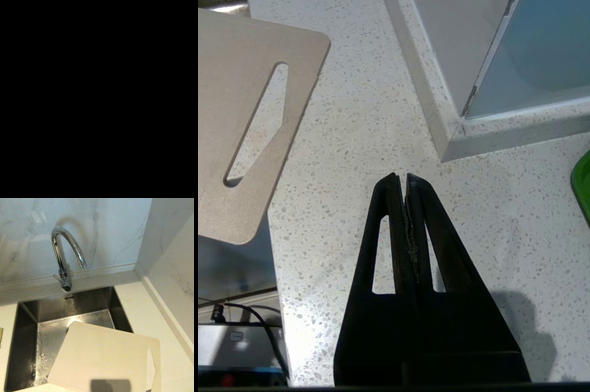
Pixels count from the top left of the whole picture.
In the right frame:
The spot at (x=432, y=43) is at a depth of 29.4 centimetres.
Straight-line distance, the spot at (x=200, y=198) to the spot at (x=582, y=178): 33.9 centimetres.
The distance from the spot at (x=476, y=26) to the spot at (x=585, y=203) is 18.1 centimetres.
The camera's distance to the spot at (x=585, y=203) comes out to 31.1 centimetres.
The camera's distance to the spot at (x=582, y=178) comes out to 32.2 centimetres.
